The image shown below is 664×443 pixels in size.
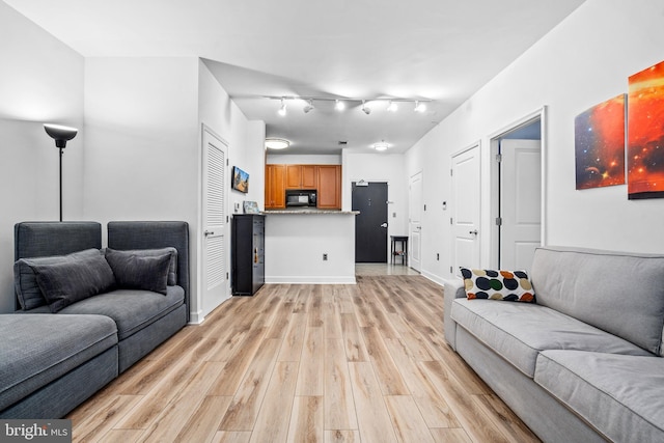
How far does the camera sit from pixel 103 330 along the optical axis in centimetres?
178

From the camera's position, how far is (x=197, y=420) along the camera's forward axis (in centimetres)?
152

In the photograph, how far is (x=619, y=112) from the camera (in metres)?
1.92

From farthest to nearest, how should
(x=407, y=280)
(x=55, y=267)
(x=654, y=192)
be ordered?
(x=407, y=280)
(x=55, y=267)
(x=654, y=192)

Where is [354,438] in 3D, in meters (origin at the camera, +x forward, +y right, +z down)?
(1.40, 0.10, 1.00)

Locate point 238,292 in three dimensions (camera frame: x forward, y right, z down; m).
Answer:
(4.18, -1.30, 0.98)

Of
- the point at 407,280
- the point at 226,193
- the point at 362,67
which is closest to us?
the point at 362,67

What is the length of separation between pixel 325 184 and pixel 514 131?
4.49 m

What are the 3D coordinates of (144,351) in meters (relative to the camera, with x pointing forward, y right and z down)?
(2.21, -1.37, 0.95)

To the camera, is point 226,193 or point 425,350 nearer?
point 425,350

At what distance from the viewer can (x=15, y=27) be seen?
7.72 ft

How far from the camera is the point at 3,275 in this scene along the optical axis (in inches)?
90.7

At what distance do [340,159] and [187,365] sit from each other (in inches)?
237

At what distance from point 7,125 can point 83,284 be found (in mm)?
1393

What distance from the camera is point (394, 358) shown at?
224 centimetres

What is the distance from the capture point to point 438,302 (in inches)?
151

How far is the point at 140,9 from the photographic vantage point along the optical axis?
7.77ft

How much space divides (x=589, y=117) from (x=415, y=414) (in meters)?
2.30

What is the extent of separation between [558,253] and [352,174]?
555cm

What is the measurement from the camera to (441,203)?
4977 millimetres

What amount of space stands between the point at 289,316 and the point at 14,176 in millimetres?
2591

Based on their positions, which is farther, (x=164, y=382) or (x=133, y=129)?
(x=133, y=129)

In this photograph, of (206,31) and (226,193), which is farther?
(226,193)
